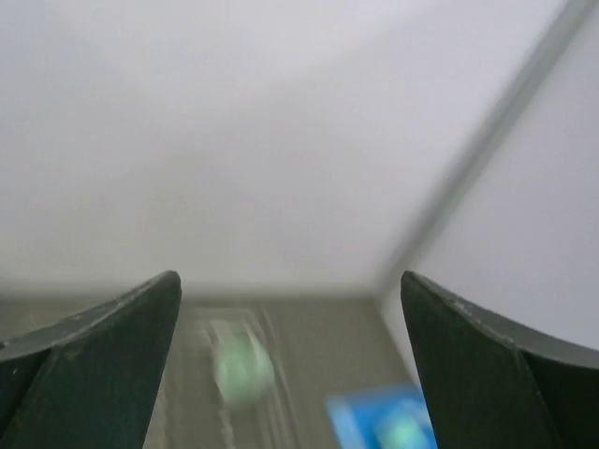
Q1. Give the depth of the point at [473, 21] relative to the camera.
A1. approx. 58.7 centimeters

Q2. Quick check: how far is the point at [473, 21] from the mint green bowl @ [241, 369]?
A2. approx. 70.0 centimeters

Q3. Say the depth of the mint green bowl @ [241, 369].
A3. approx. 64.4 centimeters

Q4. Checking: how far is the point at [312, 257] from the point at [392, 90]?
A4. approx. 40.1 centimeters

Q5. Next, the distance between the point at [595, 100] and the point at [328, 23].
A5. approx. 44.7 centimeters

